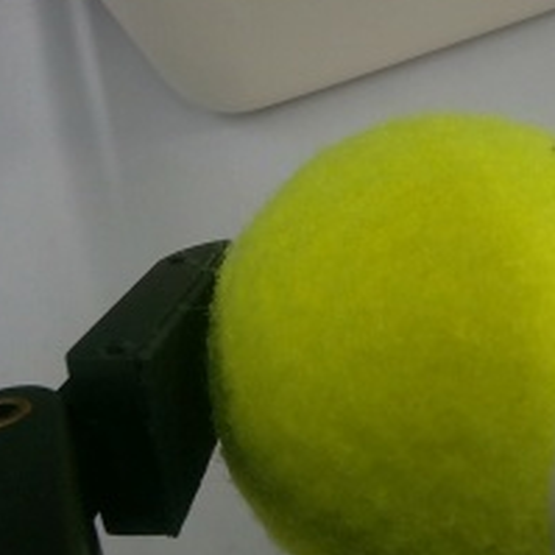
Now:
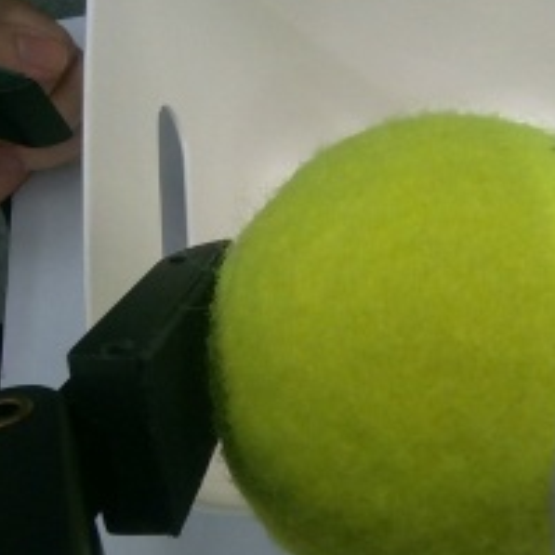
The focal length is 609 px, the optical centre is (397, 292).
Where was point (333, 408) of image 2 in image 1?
moved
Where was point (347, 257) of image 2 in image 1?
moved
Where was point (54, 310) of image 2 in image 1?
out of view
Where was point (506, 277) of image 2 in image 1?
moved
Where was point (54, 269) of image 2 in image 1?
out of view
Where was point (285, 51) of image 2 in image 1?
out of view
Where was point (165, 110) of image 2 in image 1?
out of view
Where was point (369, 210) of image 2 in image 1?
moved
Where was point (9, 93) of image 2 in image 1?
out of view
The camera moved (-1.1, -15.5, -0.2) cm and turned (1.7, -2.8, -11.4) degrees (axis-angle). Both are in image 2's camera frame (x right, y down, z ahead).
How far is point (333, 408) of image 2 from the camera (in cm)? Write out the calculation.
Same point in image 1: it moved, so can't triangulate
Depth ≈ 6.6 cm
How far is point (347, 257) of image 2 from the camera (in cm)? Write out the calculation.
Same point in image 1: it moved, so can't triangulate
Depth ≈ 6.7 cm
